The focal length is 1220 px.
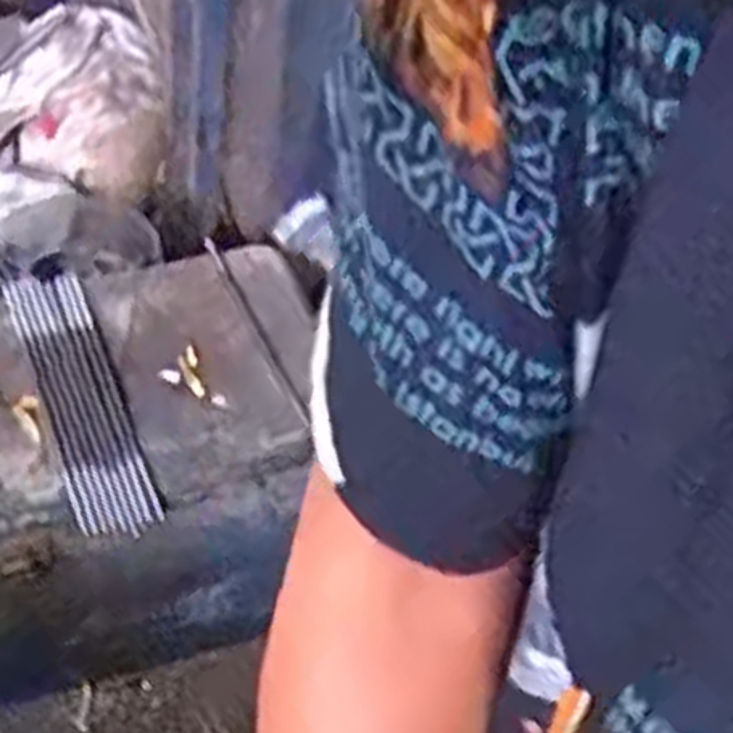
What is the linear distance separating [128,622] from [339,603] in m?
0.960

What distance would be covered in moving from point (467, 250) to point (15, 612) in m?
1.004

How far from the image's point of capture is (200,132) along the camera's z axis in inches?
64.51

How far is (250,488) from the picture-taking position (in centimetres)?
124.7

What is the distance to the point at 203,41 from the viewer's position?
61.85 inches

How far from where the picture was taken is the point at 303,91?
142.3 cm

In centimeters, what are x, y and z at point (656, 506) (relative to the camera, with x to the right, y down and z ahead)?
(5.9, 3.0, 26.5)

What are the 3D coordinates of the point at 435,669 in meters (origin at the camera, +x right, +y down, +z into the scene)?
(0.023, 0.100, 0.403)

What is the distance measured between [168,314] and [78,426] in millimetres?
189

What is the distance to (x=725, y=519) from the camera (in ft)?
0.824

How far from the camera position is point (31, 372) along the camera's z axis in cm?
127.4

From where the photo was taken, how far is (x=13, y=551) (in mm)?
1153

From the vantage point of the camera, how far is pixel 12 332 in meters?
1.312

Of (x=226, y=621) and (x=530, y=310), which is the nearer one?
(x=530, y=310)

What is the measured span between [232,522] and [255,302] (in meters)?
0.230

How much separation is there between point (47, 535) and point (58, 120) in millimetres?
862

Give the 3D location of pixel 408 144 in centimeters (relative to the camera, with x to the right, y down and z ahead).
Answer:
(0.8, -4.8, 28.6)

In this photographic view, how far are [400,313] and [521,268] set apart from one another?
0.037 m

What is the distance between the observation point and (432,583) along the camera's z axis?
396 mm
